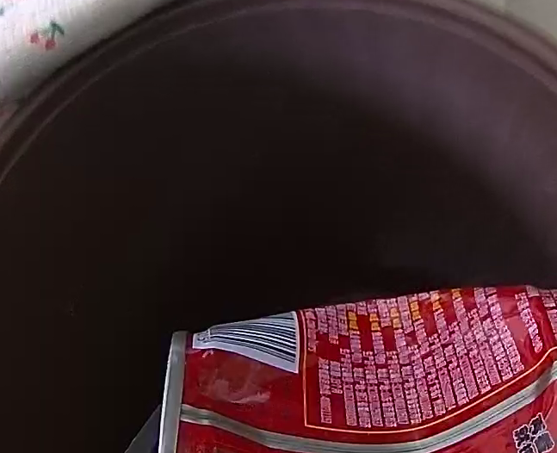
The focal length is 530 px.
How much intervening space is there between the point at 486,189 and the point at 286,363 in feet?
0.568

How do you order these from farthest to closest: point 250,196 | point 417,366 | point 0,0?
point 250,196
point 0,0
point 417,366

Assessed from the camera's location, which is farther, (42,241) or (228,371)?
(42,241)

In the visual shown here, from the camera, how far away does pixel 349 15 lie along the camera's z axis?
218 millimetres

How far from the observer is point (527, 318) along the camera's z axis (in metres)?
0.105

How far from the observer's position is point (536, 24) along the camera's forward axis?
0.271m

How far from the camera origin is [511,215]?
0.819ft

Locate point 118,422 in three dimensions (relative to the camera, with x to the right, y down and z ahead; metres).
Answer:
(-0.081, 0.093, 0.291)

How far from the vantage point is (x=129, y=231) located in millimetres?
284

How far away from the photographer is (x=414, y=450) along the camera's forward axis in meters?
0.094

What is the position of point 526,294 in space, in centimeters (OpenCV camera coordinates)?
(4.5, 1.3, 10.9)

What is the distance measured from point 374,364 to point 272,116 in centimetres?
17.2

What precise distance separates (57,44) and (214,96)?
68 mm

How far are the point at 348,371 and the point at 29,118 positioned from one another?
0.544 ft

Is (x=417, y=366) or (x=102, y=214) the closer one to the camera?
(x=417, y=366)

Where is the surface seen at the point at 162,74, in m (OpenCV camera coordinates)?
(-0.045, -0.056, 0.230)

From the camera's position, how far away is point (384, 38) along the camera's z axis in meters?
0.220

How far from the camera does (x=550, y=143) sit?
7.86 inches

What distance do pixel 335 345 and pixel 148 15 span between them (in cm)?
15.3

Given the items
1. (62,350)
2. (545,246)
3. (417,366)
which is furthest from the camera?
(62,350)

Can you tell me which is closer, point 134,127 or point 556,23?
point 134,127

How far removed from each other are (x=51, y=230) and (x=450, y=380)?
0.193 m

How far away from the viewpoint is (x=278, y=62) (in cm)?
23.9
